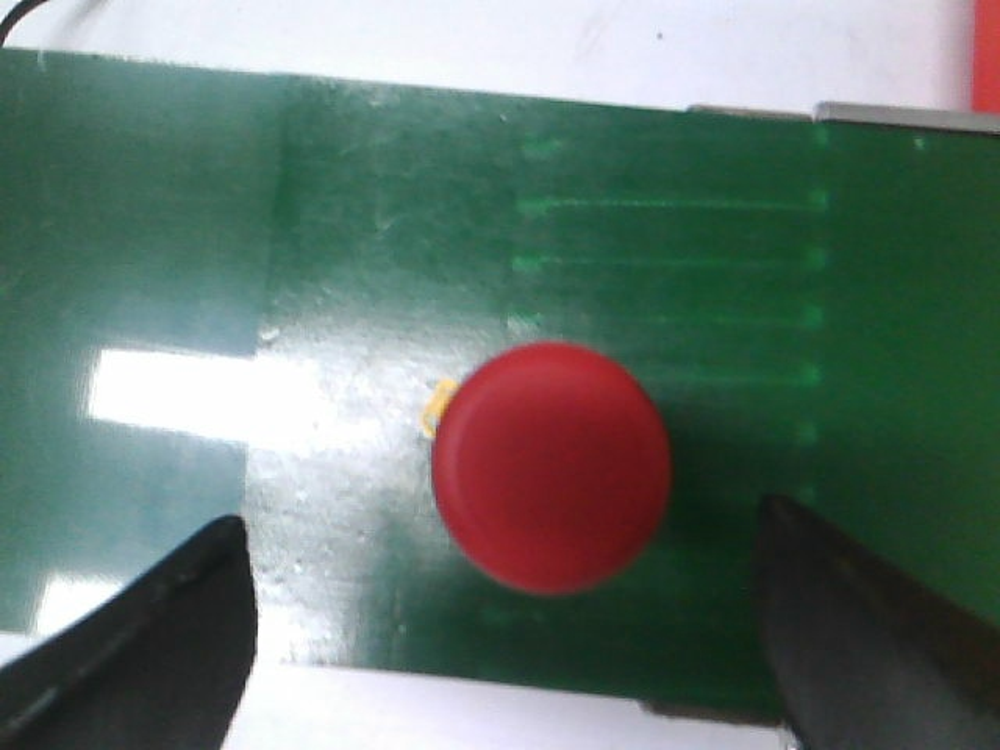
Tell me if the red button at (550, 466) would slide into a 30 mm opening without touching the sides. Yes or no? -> no
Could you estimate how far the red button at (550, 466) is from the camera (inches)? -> roughly 5.3 in
